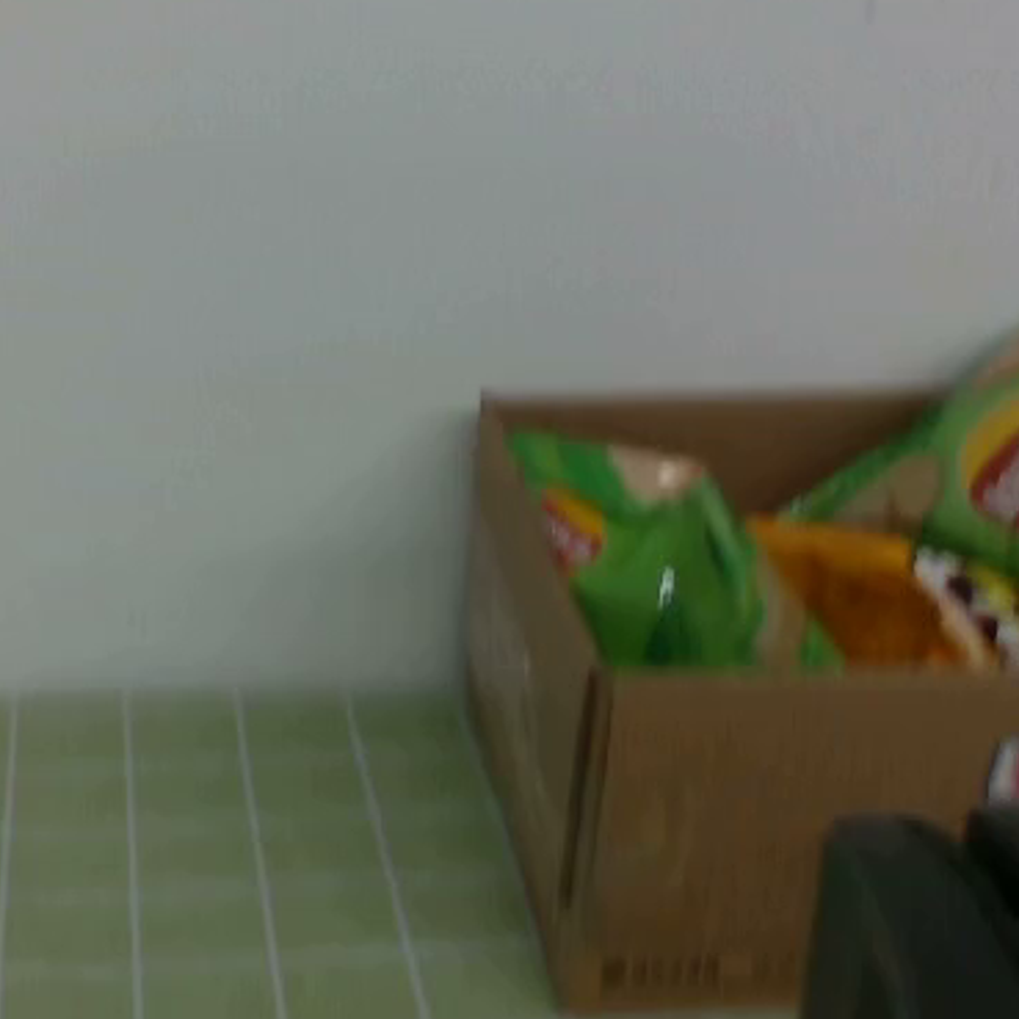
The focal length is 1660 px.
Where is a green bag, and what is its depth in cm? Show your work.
Position in the image: (675, 586)
Opposite edges: (585, 614), (728, 510)
Apparent span = sqrt((728 - 585)^2 + (614 - 510)^2) = 177 px
Physical span: about 5.6 cm
Depth = focal length * physical span / apparent span = 1660 * 5.6 / 177 = 52.5 cm
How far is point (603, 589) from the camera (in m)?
0.534
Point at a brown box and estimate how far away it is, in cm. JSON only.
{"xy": [675, 799], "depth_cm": 51.8}
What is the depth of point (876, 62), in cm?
63.9
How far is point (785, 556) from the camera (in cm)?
60.7
